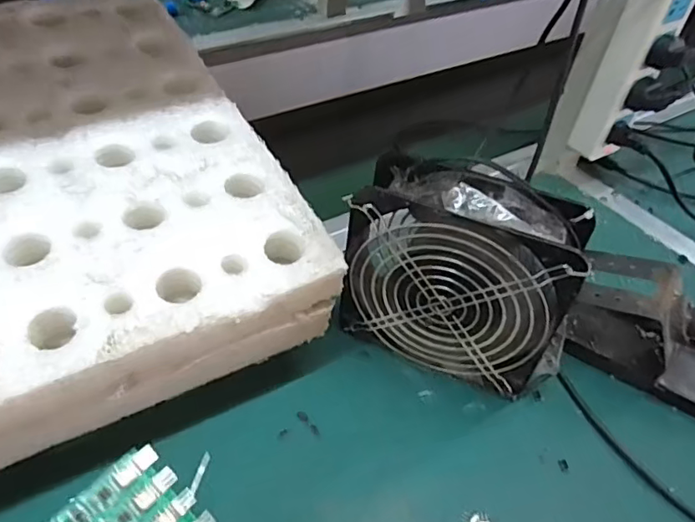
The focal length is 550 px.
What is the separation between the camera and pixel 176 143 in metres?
0.39

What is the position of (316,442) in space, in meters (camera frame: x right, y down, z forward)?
(-0.023, 0.128, 0.383)

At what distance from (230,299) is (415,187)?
14.7cm

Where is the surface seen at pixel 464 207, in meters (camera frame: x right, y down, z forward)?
(0.070, -0.032, 0.337)

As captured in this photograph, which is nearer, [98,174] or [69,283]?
[69,283]

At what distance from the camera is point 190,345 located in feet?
1.02

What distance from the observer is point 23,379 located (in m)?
0.27

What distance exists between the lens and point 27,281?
0.984ft

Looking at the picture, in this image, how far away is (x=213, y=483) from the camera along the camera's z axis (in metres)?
0.34

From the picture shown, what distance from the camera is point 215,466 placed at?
0.35 meters

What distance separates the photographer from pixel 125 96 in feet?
1.37

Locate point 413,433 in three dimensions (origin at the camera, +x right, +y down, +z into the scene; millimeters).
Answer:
(47, 125, 398)

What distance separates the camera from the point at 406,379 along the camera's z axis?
423mm

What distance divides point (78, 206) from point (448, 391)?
11.53 inches

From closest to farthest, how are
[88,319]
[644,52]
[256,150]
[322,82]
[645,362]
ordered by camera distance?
1. [88,319]
2. [256,150]
3. [645,362]
4. [644,52]
5. [322,82]

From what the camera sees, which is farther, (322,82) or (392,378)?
(322,82)

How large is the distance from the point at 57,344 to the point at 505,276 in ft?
0.86

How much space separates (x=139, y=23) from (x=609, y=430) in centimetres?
50.5

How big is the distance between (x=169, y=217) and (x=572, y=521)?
329mm

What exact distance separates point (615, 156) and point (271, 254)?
470 millimetres

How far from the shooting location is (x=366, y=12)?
3.116 ft

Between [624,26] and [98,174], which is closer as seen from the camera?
[98,174]

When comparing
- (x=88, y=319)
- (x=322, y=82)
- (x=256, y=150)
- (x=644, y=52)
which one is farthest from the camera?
(x=322, y=82)
